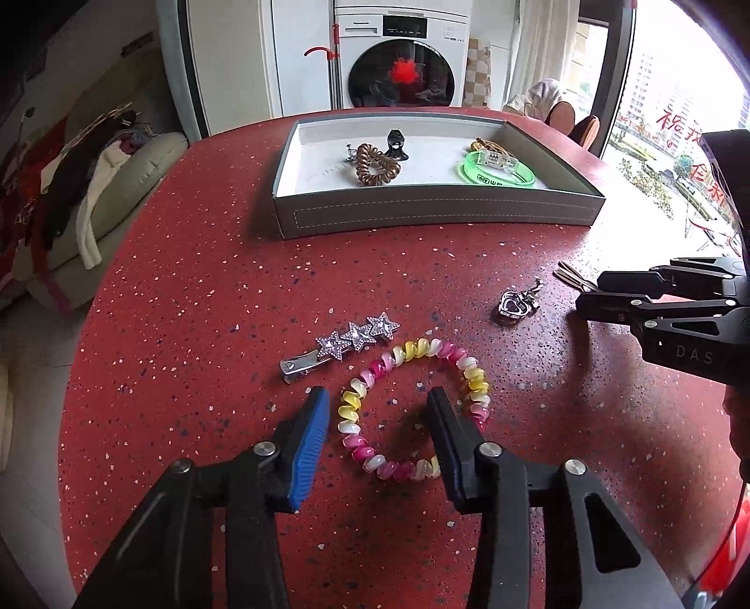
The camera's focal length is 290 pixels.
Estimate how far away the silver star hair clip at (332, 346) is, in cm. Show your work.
Physical size ≈ 6.1 cm
Edges: (281, 369), (392, 321)
Apparent size = √((392 - 281)² + (369 - 321)²) = 121 px
Distance = focal length · physical size / apparent size = 290 · 6.1 / 121 = 14.6 cm
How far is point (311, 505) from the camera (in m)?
0.101
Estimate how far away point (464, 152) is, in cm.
29.3
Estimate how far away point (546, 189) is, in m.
0.183
